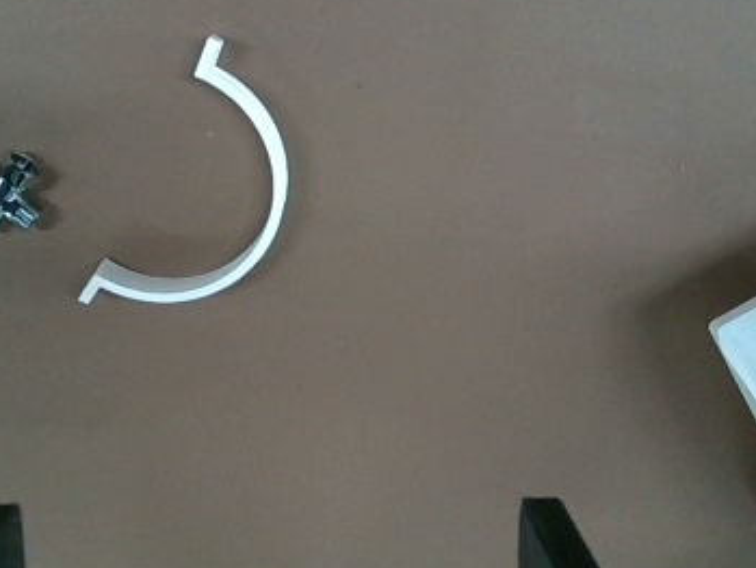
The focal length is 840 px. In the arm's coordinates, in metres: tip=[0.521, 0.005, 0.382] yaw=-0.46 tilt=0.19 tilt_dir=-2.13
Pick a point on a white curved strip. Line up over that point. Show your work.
White curved strip: pixel (113, 278)
Going straight down, the gripper lands at: (323, 130)
Error right in the picture ≈ -0.142 m
Error up in the picture ≈ -0.095 m
Picture right, in the arm's axes = (cos(yaw), sin(yaw)) = (cos(-0.46), sin(-0.46)) = (0.896, -0.444)
Picture up, in the arm's axes = (-sin(yaw), cos(yaw)) = (0.444, 0.896)
Move = error right × picture right + error up × picture up = -0.142 × (0.896, -0.444) + (-0.095) × (0.444, 0.896) = (-0.169, -0.022) m
Goal = tip + move = (0.521, 0.005) + (-0.169, -0.022) = (0.352, -0.017) m
Length of the move = √((-0.169)² + (-0.022)²) = 0.170 m
Lined up to begin with (within 0.02 m)? 0.170 ≥ 0.02, so no
